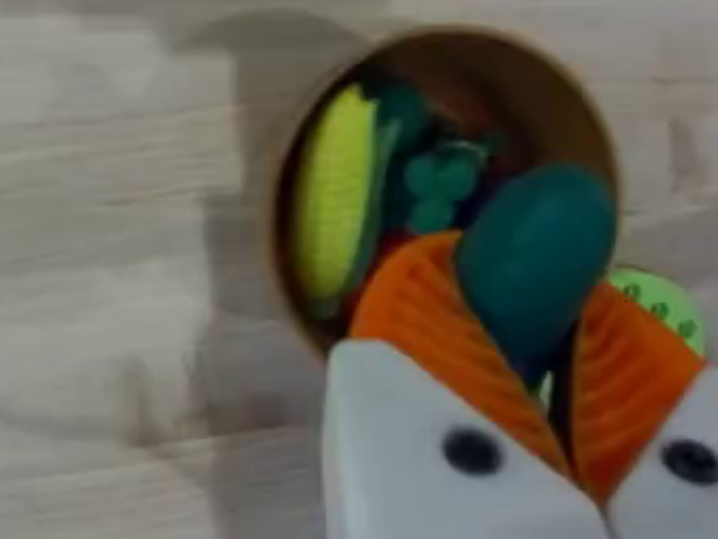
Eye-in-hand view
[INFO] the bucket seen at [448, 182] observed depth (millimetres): 301
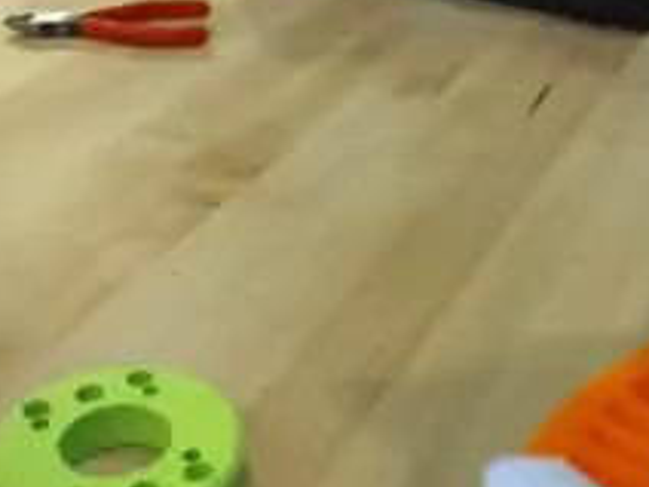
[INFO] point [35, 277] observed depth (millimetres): 520
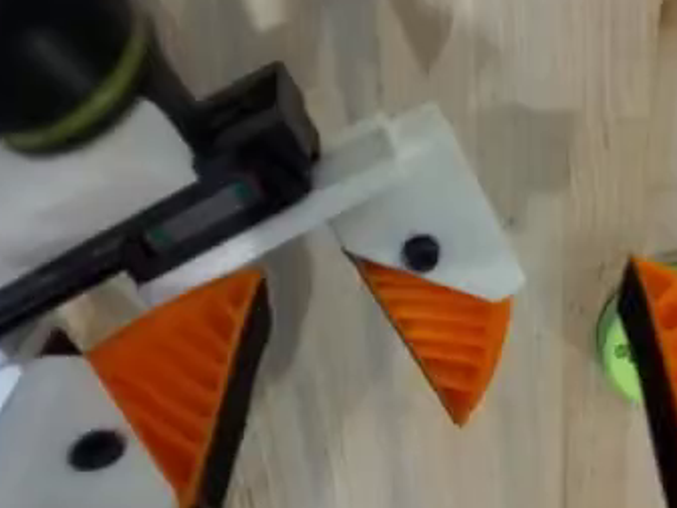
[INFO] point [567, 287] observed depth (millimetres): 408
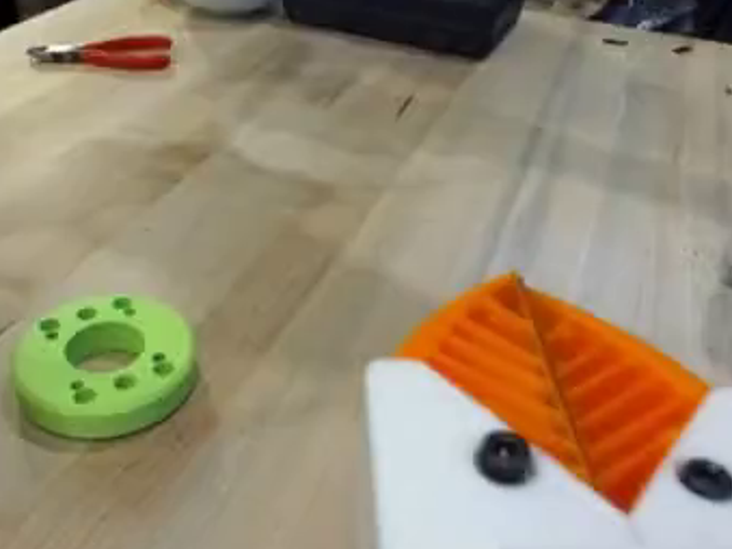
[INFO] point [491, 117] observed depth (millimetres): 682
